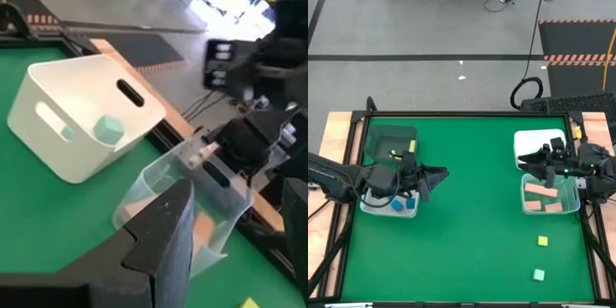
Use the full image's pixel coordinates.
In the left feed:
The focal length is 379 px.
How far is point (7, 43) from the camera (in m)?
0.57
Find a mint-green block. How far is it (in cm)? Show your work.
Location: (106, 131)
Endpoints: (96, 123), (122, 136)
Size in pixels = √((122 - 96)² + (136 - 123)²) = 29 px
Physical size ≈ 4.4 cm
Distance from the camera = focal length × physical size / size in pixels = 379 × 4.4 / 29 = 57.5 cm
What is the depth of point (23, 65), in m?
0.57
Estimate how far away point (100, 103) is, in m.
0.60
